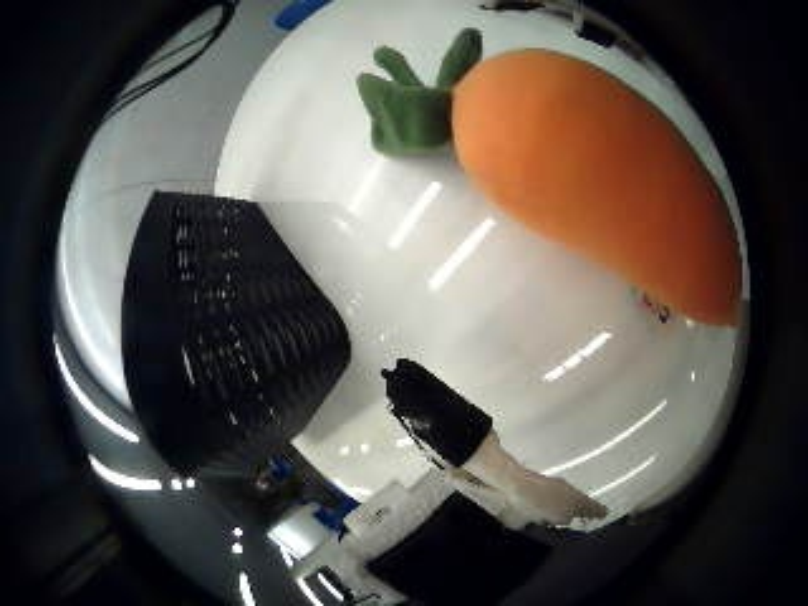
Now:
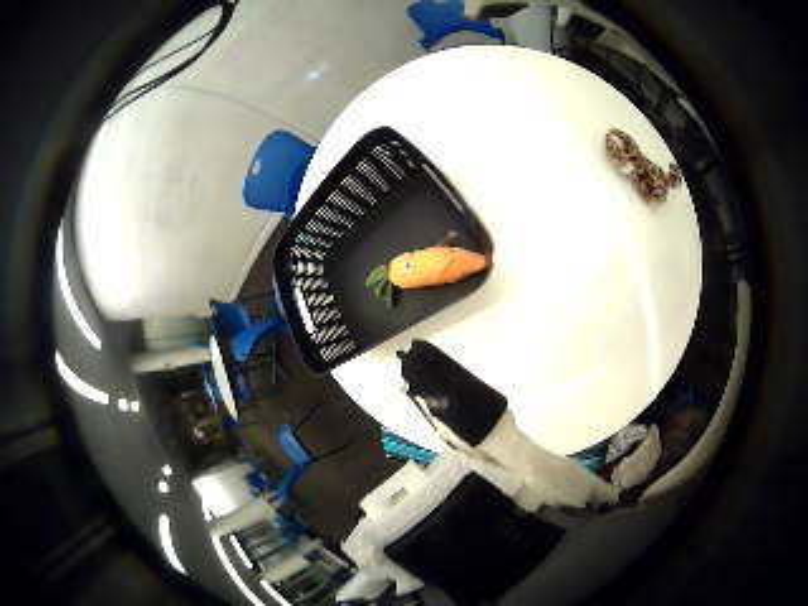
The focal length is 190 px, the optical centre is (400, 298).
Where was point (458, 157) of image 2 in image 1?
[276, 147]
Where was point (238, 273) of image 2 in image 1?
hidden
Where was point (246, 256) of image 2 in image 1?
hidden
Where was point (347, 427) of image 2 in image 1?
hidden
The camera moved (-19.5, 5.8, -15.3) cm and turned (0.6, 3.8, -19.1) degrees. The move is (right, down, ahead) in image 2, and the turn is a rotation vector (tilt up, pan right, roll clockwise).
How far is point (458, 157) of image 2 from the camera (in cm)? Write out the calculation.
Same point in image 1: (276, 147)
Lens distortion: too large to triangulate
Depth ≈ 29.9 cm
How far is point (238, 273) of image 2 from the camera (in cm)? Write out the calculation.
Same point in image 1: hidden, so can't triangulate
Depth ≈ 249.7 cm
